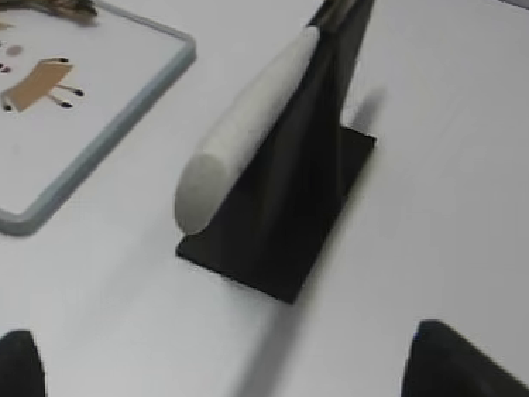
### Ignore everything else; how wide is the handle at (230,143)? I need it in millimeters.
19 mm

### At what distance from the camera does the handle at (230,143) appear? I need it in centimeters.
26.6 cm

